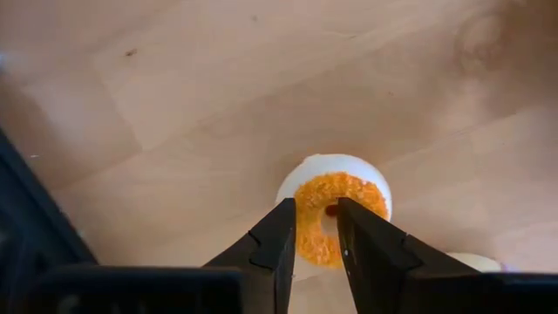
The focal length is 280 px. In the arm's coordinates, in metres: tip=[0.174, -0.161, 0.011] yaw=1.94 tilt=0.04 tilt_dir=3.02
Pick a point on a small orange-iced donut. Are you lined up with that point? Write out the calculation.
Small orange-iced donut: pixel (336, 214)
Spot straight below the gripper: (307, 207)
Gap right in the image ≈ 0.007 m
Gap up in the image ≈ 0.008 m, after correcting for the viewing angle (in raw pixels, the point is below the landing spot)
Image right, in the arm's axes = (cos(yaw), sin(yaw)) = (cos(1.94), sin(1.94)) = (-0.361, 0.933)
Image up, in the arm's axes = (-sin(yaw), cos(yaw)) = (-0.933, -0.361)
Move = gap right × image right + gap up × image up = 0.007 × (-0.361, 0.933) + 0.008 × (-0.933, -0.361) = (-0.010, 0.004) m
Target = tip + move = (0.174, -0.161) + (-0.010, 0.004) = (0.164, -0.157) m
Length of the move = √((-0.010)² + 0.004²) = 0.011 m
Lined up (within 0.02 m)? 0.011 < 0.02, so yes
